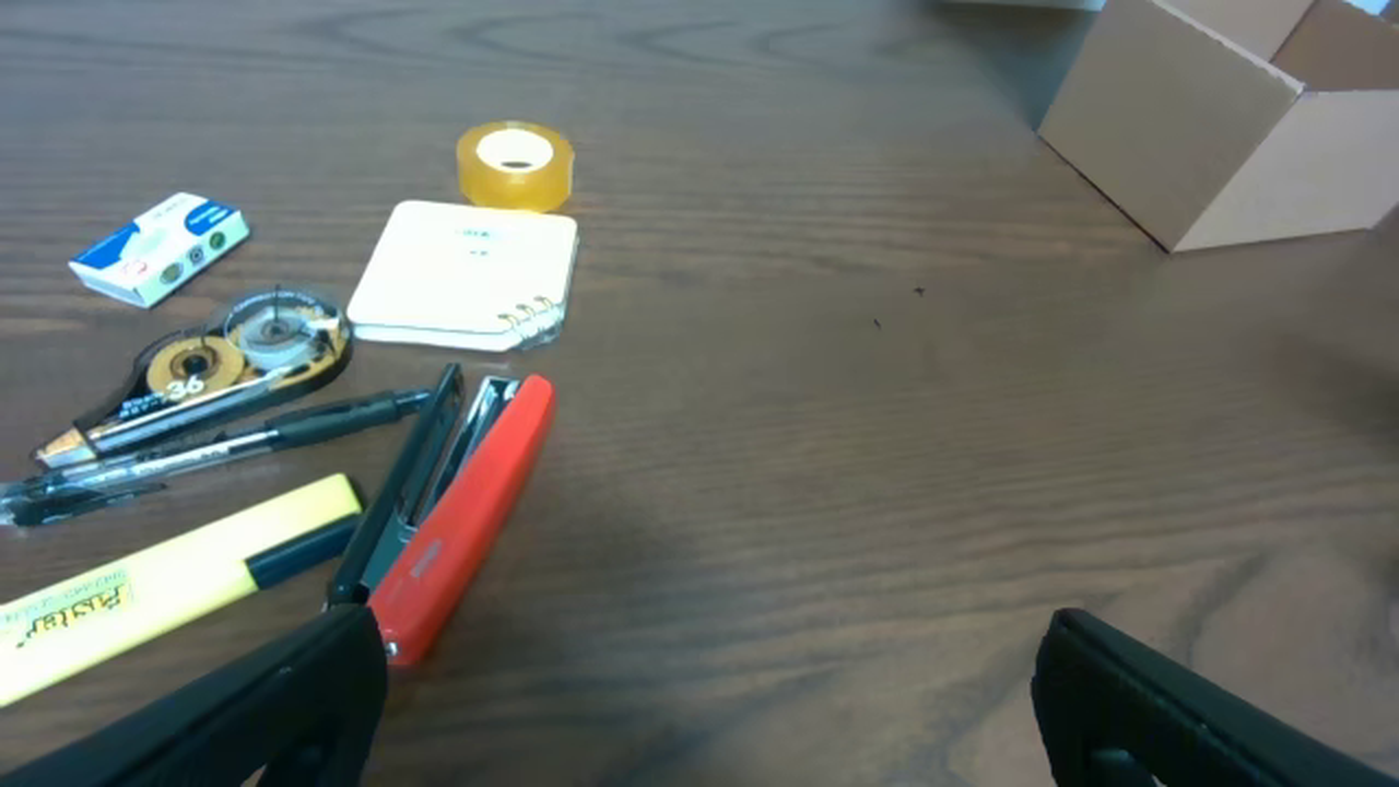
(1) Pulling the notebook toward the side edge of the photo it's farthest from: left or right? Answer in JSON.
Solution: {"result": "right"}
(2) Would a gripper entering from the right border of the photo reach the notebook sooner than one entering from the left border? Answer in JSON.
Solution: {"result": "no"}
